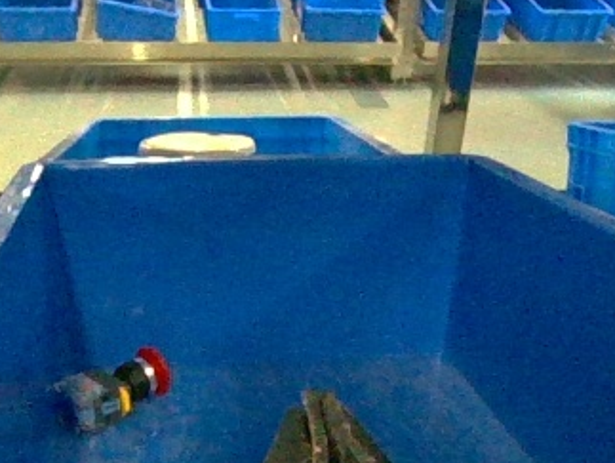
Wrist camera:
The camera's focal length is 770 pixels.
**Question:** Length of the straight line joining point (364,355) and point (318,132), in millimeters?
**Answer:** 436mm

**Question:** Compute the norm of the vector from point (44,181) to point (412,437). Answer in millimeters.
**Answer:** 308mm

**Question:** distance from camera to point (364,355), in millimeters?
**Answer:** 630mm

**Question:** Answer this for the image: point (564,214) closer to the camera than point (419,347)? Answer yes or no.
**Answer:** yes

